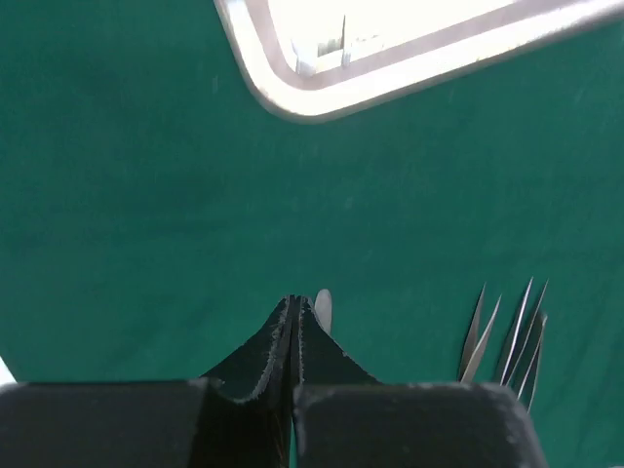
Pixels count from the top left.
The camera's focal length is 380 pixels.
The photo places the surface at (509, 40) at a depth of 19.1 centimetres.
The 3D distance between the surface at (37, 244) and the surface at (66, 307) comes to 4.5 centimetres.
The additional distance from the camera to the surface at (595, 408), beyond the surface at (132, 25), is 15.0 centimetres.
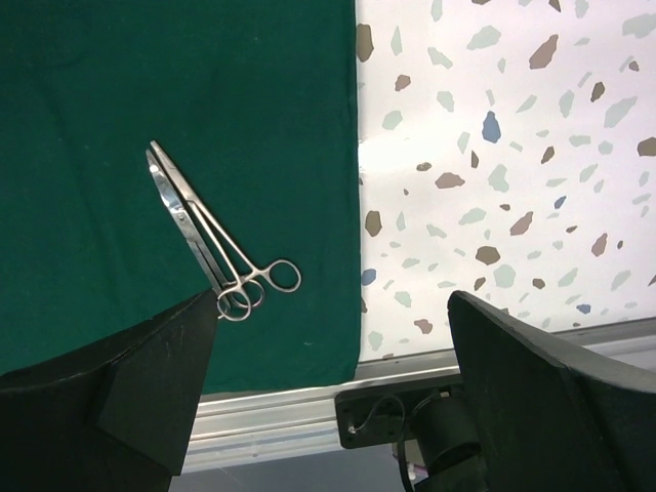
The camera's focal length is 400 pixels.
The photo places the surface at (392, 24) at a depth of 23.7 centimetres.
The 3D distance between the surface at (613, 378) and the surface at (499, 65) comes to 23.9 centimetres.
The additional distance from the camera to the surface at (275, 35), beyond the surface at (613, 378), is 16.4 centimetres.
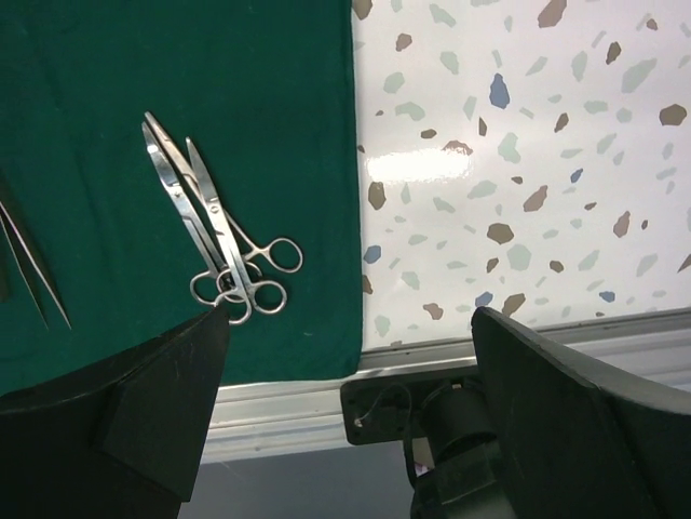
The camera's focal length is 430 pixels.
The photo places the surface at (216, 83) at a depth of 25.9 centimetres.
The 3D distance between the surface at (629, 368) and the surface at (62, 225) comes to 47.5 centimetres.
The additional distance from the camera to the surface at (334, 433), beyond the surface at (515, 125), is 10.9 centimetres.
